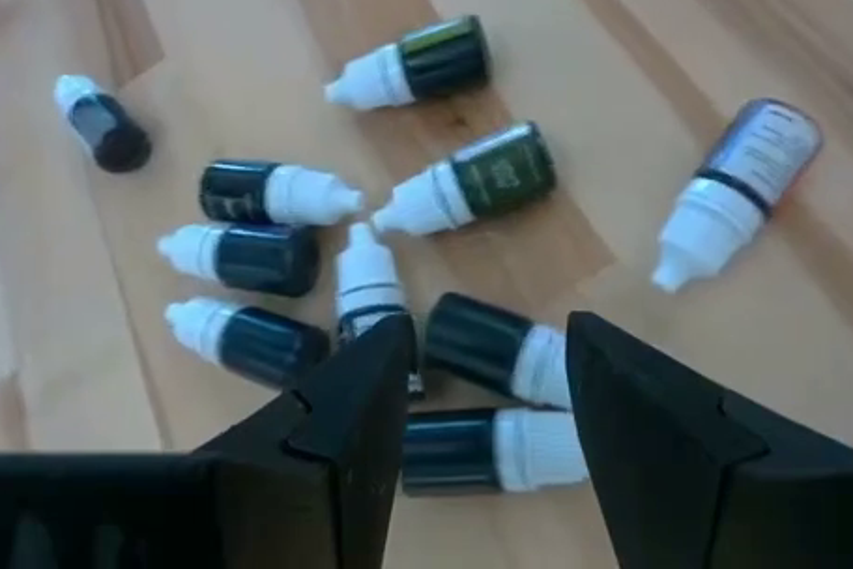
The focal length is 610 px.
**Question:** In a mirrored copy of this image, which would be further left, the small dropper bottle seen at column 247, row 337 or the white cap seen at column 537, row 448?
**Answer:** The white cap

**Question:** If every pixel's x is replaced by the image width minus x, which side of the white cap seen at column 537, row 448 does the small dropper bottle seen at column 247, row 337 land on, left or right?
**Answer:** Right

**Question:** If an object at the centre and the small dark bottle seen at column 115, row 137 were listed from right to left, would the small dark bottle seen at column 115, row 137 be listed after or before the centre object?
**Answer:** After

